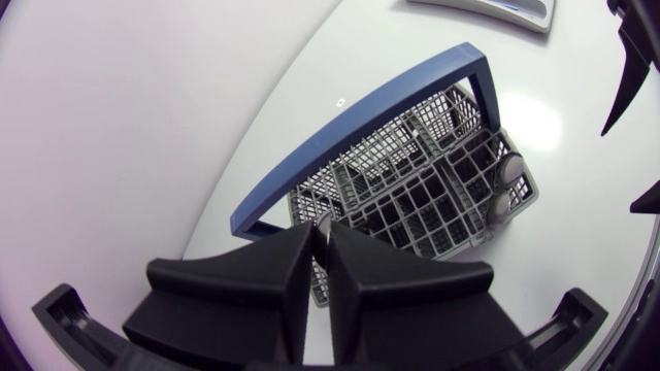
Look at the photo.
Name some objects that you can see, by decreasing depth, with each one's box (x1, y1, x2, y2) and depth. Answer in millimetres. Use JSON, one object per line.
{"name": "gray dishwasher cutlery basket", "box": [231, 43, 538, 260], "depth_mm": 178}
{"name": "gray plastic tray", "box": [288, 85, 538, 307], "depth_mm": 175}

